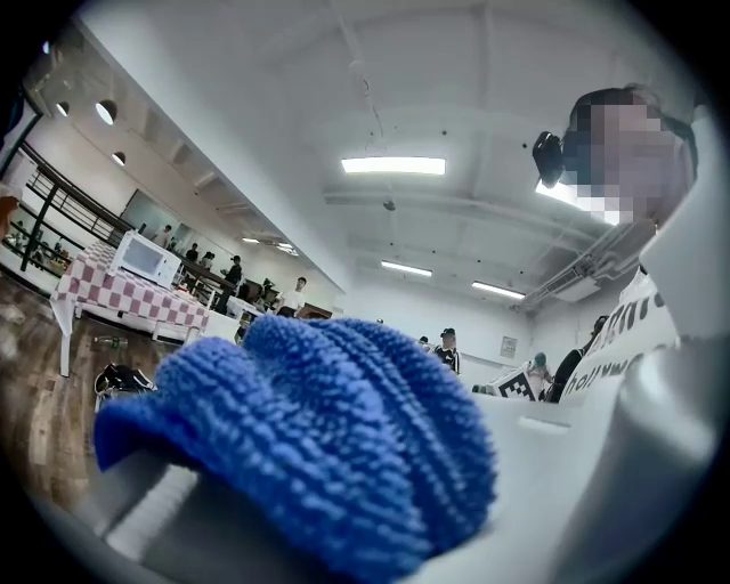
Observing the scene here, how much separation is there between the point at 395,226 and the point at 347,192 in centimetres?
125.4

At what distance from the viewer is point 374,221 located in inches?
148.90

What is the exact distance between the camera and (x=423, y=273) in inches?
150.02

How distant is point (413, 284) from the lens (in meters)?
5.162

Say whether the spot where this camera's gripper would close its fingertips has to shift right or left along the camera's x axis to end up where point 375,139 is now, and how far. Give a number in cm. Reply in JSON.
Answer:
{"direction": "right", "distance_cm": 24.3}

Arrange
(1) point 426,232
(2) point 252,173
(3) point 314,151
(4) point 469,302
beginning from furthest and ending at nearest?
(4) point 469,302 > (1) point 426,232 > (3) point 314,151 > (2) point 252,173

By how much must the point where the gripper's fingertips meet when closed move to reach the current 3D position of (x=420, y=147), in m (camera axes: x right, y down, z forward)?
(0.872, -2.072, 1.881)

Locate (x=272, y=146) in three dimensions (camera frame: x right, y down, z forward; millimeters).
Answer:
(-1327, -2155, 2009)

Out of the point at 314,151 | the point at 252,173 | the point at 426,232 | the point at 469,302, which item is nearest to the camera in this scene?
the point at 252,173

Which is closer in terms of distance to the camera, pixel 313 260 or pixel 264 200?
pixel 264 200

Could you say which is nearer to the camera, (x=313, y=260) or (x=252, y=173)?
(x=252, y=173)

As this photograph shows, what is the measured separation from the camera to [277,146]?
208.9 centimetres

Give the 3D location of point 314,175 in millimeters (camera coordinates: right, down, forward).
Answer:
(-882, -2219, 2971)

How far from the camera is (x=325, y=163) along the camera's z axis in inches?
108.67

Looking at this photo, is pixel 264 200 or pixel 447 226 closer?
pixel 264 200

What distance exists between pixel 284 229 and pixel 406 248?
9.329ft

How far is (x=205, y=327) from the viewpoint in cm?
140.8

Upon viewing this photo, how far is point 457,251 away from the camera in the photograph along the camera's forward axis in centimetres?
349.2

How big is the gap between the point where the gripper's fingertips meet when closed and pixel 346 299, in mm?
5471

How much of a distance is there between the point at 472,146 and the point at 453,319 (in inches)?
164.07

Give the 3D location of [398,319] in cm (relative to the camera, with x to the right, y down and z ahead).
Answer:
(116.1, 95.5, 493.0)

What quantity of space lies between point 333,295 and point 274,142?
4.491 m

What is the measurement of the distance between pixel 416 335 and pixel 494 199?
12.399ft

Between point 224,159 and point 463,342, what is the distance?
6169 mm

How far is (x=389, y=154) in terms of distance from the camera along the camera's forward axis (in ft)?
7.427

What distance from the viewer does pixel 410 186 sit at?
265.5 cm

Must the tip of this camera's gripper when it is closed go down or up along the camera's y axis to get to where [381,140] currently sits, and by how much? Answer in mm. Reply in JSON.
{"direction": "up", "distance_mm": 2252}
